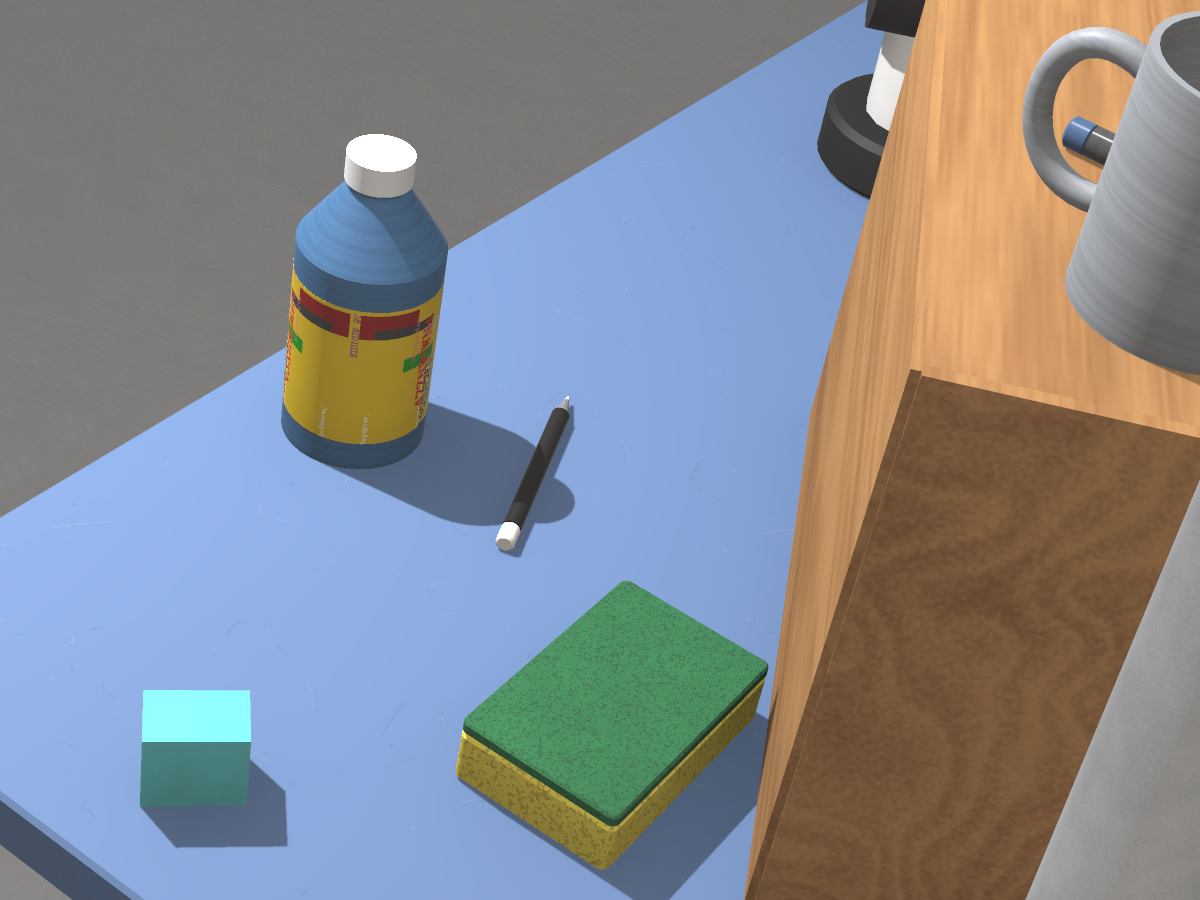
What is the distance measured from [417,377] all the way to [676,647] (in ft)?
0.601

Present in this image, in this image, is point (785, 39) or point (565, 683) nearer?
point (565, 683)

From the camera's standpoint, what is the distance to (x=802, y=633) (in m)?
0.809

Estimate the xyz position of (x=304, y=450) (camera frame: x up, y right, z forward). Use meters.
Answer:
(0.000, -0.136, 0.963)

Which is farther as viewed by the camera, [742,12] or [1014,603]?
[742,12]

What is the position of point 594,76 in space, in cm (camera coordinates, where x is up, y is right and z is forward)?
(54.0, -0.8, 303.8)

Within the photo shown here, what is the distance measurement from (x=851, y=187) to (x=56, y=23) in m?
1.966

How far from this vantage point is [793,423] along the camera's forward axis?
104.2 centimetres

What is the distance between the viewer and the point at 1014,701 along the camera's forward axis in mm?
711

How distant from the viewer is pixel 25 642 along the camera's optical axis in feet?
2.778

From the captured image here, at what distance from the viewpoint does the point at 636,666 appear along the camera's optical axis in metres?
0.845

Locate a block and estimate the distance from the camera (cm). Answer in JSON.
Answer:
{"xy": [195, 748], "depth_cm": 77.5}

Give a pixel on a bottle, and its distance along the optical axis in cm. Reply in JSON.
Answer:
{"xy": [364, 313], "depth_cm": 90.7}

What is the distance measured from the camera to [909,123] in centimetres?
84.8

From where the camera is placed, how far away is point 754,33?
3.222 m

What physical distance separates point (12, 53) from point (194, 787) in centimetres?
224.3

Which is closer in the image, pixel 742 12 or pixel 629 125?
pixel 629 125

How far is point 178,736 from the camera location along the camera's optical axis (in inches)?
30.45

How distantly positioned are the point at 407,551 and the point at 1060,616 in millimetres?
335
